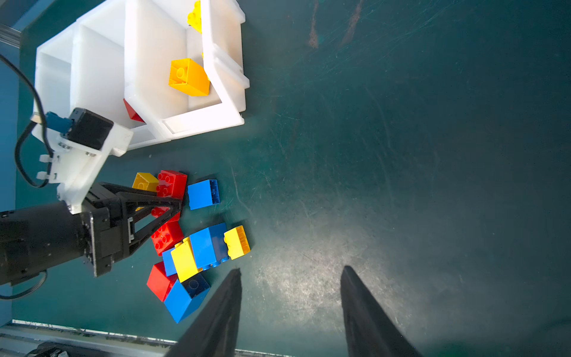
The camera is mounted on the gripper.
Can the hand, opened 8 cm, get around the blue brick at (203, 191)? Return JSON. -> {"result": true}
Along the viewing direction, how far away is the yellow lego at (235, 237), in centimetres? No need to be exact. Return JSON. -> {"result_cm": 25}
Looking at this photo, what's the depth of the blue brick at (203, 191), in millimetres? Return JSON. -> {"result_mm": 270}
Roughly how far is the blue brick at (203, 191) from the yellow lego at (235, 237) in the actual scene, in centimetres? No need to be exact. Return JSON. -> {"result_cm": 7}
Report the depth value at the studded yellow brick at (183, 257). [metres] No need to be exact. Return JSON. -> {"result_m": 0.25}
